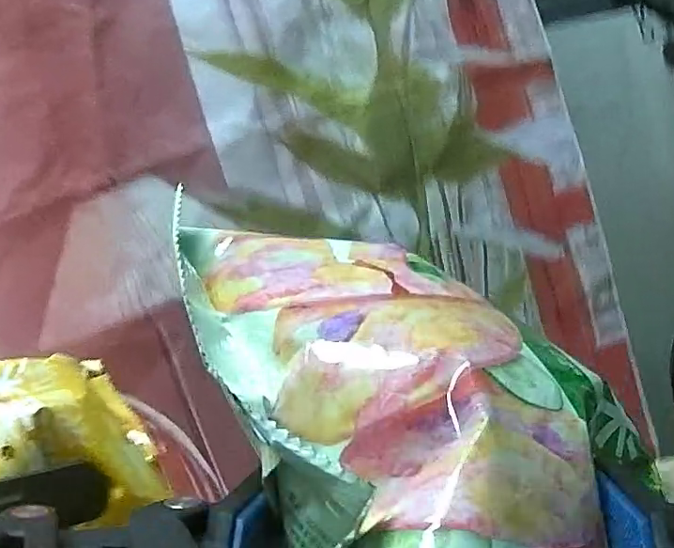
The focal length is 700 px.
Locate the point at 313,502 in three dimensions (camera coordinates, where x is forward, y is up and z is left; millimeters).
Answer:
(111, -37, 5)

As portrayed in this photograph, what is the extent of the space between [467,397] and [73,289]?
575 millimetres

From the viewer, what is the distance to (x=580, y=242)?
755mm

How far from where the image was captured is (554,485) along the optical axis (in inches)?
4.11

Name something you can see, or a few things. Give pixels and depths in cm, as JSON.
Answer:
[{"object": "green chip bag", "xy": [436, 432], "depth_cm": 10.5}]

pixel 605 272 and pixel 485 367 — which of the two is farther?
pixel 605 272

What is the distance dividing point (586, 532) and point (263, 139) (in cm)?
58.9

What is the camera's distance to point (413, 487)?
102 mm

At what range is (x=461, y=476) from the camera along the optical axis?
100 mm

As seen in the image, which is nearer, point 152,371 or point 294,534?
point 294,534

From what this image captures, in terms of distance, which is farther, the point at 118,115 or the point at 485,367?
the point at 118,115

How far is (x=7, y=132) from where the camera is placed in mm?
585

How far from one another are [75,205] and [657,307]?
103.8 centimetres

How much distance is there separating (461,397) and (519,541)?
25 mm

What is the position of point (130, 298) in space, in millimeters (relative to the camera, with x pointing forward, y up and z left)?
(633, -21, 193)

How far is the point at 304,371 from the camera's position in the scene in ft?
0.38

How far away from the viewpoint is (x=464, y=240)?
72.2 cm

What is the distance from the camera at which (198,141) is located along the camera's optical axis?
0.64 meters
